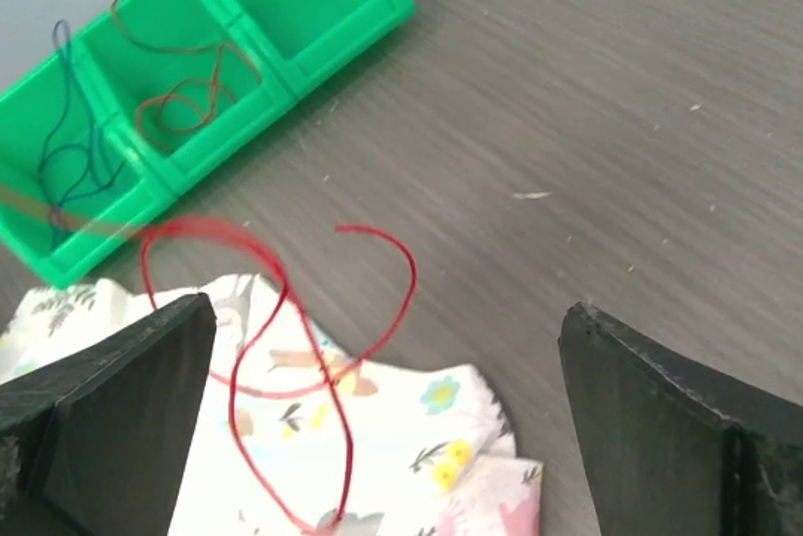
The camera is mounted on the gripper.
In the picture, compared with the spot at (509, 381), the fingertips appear higher.
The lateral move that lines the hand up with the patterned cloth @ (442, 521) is 2.7cm to the right.
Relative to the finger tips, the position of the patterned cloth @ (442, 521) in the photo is lower.
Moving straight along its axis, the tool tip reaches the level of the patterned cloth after 1.8cm.
